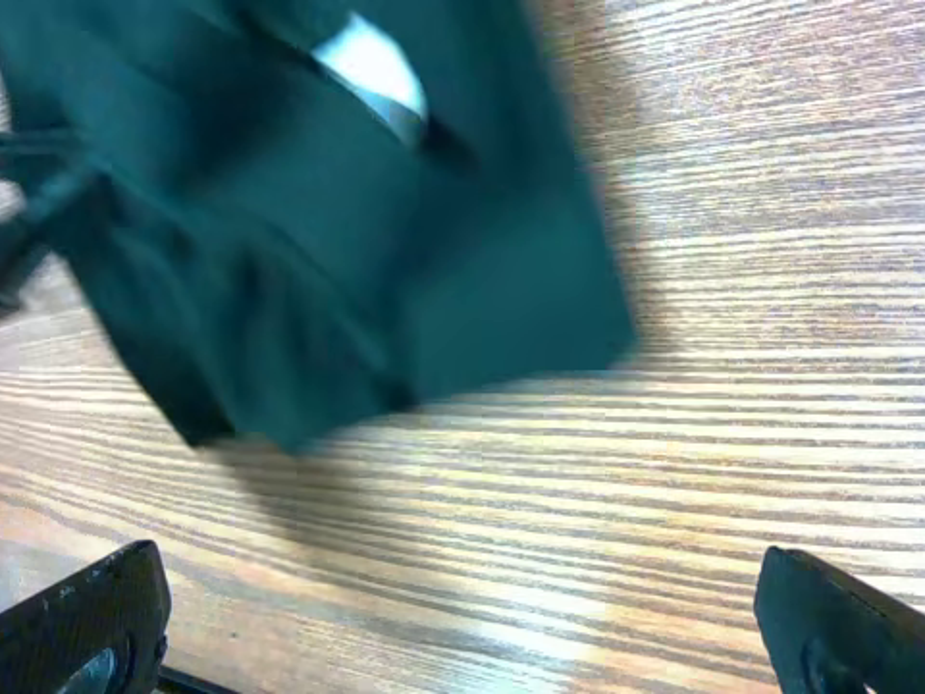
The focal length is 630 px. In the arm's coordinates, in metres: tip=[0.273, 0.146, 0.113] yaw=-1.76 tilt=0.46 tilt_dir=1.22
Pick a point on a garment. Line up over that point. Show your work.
Garment: pixel (334, 276)
Going straight down, the gripper lands at: (649, 330)
Offset right in the picture: about -0.117 m
Offset up in the picture: about 0.006 m
Picture right, in the arm's axes = (cos(yaw), sin(yaw)) = (cos(-1.76), sin(-1.76)) = (-0.188, -0.982)
Picture up, in the arm's axes = (-sin(yaw), cos(yaw)) = (0.982, -0.188)
Move = offset right * picture right + offset up * picture up = -0.117 * (-0.188, -0.982) + 0.006 * (0.982, -0.188) = (0.028, 0.114) m
Goal = tip + move = (0.273, 0.146) + (0.028, 0.114) = (0.301, 0.260) m
Length of the move = sqrt(0.028^2 + 0.114^2) = 0.117 m
Lined up before the move (within 0.02 m)? 0.117 >= 0.02, so no
